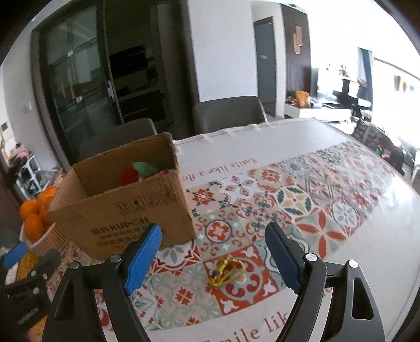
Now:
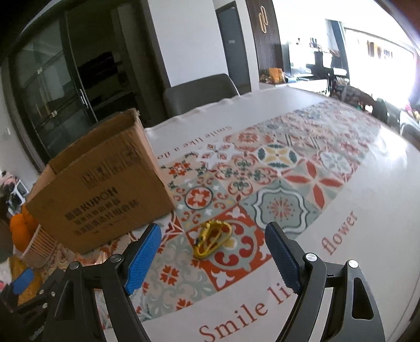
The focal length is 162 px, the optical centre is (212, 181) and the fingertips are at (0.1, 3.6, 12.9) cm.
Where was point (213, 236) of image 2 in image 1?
[227, 270]
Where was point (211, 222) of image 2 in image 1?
[228, 259]
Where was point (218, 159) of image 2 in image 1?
[240, 194]
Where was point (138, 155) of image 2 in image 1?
[175, 195]
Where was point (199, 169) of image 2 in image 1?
[221, 201]
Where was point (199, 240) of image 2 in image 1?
[217, 273]
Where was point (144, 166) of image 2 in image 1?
[179, 205]
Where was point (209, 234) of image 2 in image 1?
[224, 268]
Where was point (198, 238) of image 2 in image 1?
[215, 272]
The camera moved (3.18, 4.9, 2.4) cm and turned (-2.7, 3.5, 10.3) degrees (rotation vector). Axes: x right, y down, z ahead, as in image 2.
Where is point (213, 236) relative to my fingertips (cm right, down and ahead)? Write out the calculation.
Same point in image 1: (227, 270)
Lens distortion: too large to triangulate
Depth by eye ≈ 21.0 cm
Right of the camera ≈ 0.2 cm
Down from the camera ≈ 7.4 cm
Offset = (right, down, depth) - fingertips = (0.2, 7.4, 21.0) - (0.1, 3.6, 12.9) = (0.1, 3.8, 8.1) cm
Is that point where the fingertips would close? no
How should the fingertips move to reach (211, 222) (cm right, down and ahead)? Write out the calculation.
Same point in image 1: (228, 259)
Lens distortion: too large to triangulate
Depth by eye ≈ 20.9 cm
Right of the camera = (x - centre x) × depth / focal length = (211 - 212) × 20.9 / 162 = -0.1 cm
Down from the camera = (y - centre y) × depth / focal length = (222 - 181) × 20.9 / 162 = 5.3 cm
Offset = (right, down, depth) - fingertips = (-0.1, 5.3, 20.9) - (0.1, 3.6, 12.9) = (-0.2, 1.7, 8.0) cm
Is that point where the fingertips would close? no
